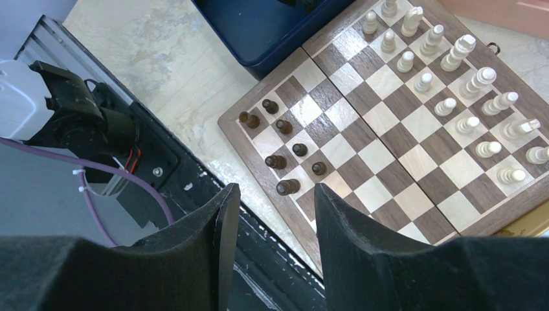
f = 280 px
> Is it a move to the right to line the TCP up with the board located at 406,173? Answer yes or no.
Yes.
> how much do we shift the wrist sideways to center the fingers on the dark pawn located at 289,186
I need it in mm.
11 right
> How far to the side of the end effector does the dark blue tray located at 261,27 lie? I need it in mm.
23 left
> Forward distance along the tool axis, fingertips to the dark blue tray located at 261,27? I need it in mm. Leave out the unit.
300
